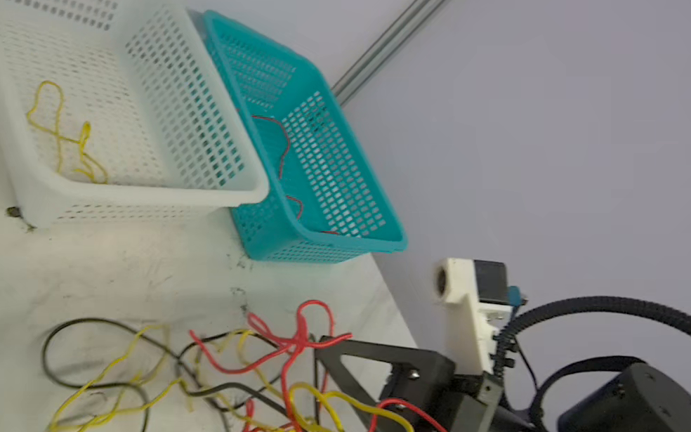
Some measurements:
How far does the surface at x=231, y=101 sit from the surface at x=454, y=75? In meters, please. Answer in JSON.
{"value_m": 0.447}
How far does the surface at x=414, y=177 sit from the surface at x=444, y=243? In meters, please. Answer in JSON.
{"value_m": 0.123}
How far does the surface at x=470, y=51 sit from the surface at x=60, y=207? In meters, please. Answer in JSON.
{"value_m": 0.710}
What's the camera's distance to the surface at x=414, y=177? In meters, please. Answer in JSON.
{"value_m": 0.903}
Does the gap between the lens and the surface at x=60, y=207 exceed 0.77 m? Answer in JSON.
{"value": false}
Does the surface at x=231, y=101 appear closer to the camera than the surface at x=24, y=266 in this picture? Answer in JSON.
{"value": false}
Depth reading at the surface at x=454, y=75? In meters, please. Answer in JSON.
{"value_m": 0.874}
